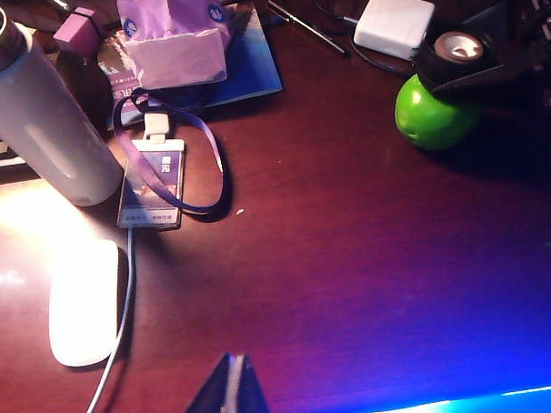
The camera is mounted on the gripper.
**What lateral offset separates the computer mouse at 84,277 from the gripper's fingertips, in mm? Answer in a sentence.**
Taken left-right from the claw, the computer mouse at 84,277 is located 168mm left.

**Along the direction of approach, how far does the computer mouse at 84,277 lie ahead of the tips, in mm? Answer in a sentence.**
The along-axis distance from the fingertips to the computer mouse at 84,277 works out to 230mm.

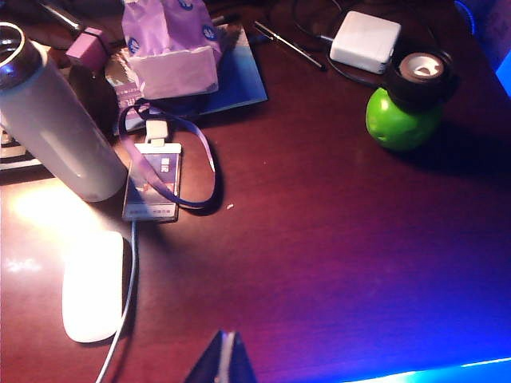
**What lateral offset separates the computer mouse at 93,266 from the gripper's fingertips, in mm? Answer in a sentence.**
Taken left-right from the claw, the computer mouse at 93,266 is located 169mm left.

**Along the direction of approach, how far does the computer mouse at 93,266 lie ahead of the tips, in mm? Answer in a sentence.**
The along-axis distance from the fingertips to the computer mouse at 93,266 works out to 227mm.

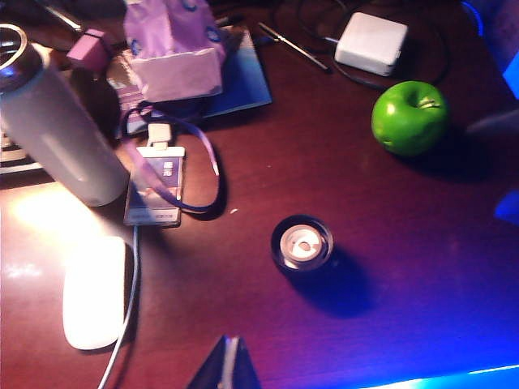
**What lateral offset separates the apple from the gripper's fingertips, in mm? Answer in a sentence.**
Taken left-right from the claw, the apple is located 156mm right.

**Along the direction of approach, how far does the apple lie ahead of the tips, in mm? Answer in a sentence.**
The along-axis distance from the fingertips to the apple works out to 314mm.

